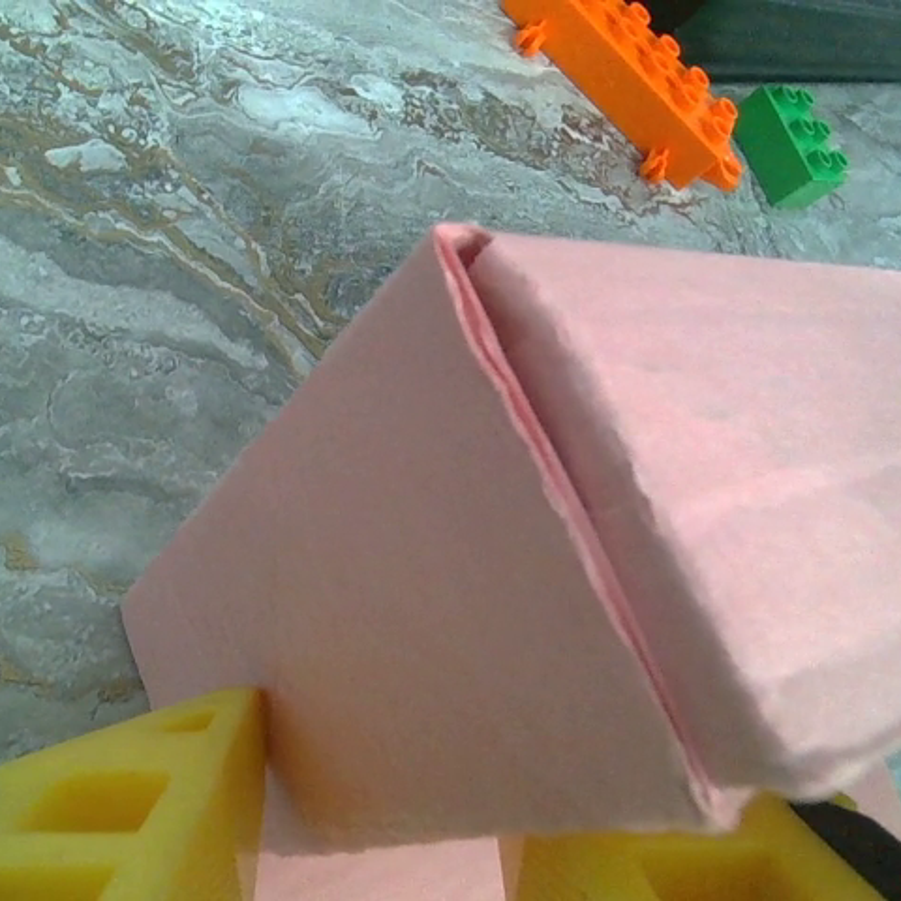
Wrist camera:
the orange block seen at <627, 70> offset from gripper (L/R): right: 0.089 meters
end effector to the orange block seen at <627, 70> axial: 0.224 meters
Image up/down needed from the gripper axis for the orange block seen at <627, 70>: up
